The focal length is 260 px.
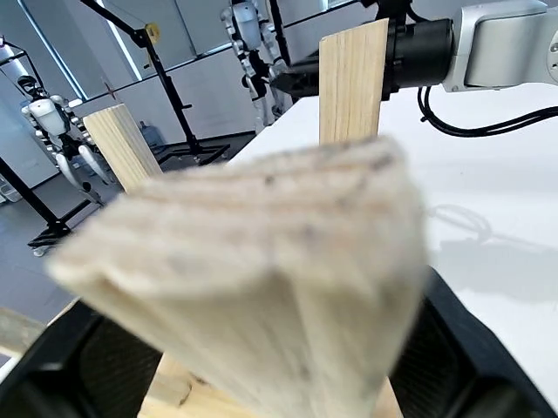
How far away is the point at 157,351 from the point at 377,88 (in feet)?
0.404

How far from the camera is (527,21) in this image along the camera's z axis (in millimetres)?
175

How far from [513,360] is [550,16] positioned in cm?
24.7

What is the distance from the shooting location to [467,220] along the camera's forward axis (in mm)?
326

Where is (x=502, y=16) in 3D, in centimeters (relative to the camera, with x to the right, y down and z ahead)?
(15.7, -14.9, 18.1)

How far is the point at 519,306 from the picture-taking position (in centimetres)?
23.4

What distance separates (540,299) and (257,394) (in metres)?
0.286

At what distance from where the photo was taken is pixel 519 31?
0.588 feet

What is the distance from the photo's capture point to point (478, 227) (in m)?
0.313

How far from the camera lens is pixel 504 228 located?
30.2 centimetres

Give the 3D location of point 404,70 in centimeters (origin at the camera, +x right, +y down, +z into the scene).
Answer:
(10.5, -13.2, 22.3)

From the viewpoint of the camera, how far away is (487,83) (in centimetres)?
20.3

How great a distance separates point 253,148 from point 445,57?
0.550 m

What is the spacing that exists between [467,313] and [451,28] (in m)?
0.240

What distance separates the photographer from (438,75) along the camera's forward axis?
21.8cm

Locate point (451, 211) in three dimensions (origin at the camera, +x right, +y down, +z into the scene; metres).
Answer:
(0.226, -0.023, 0.348)

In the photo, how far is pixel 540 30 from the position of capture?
175mm
